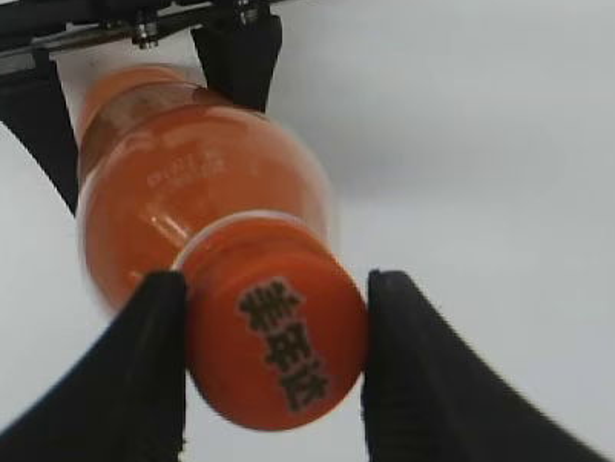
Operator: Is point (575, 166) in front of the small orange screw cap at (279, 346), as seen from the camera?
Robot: No
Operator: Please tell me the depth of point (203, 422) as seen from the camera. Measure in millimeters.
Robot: ~376 mm
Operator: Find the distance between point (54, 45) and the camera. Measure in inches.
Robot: ~9.4 in
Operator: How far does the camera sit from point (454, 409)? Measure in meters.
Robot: ~0.082 m
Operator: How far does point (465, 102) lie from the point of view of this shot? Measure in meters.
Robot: ~0.372 m
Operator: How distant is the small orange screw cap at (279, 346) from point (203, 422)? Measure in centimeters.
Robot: ~28.5 cm
